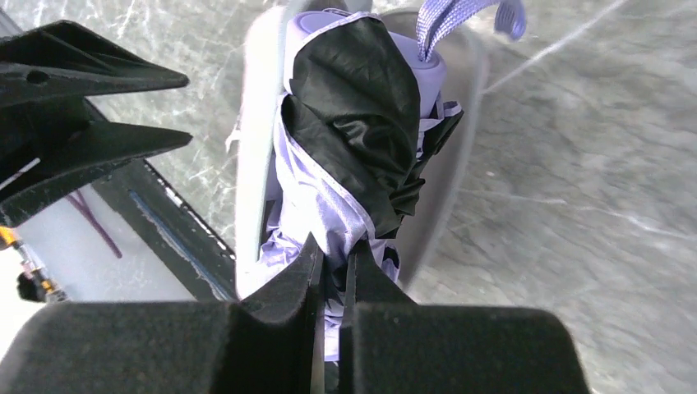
Prompt: The surface at (412, 77) is how far from the camera in inches? Just the number.
Response: 4.4

Prompt: From this vantage point, how far off is the surface at (237, 136) in inches? Just the number.
Response: 13.6

Prompt: the depth at the surface at (319, 265) in inches? Just the number.
Response: 4.2

Prompt: I need to know which of the surface at (284, 123) and the surface at (504, 112) is farther from the camera.
Response: surface at (504, 112)

Prompt: the surface at (534, 103) vs the surface at (477, 353), which is further away
Response: surface at (534, 103)

Prompt: What's the length of the vector from the surface at (504, 112) to the surface at (237, 136) in inches? Just the number.
Response: 9.5

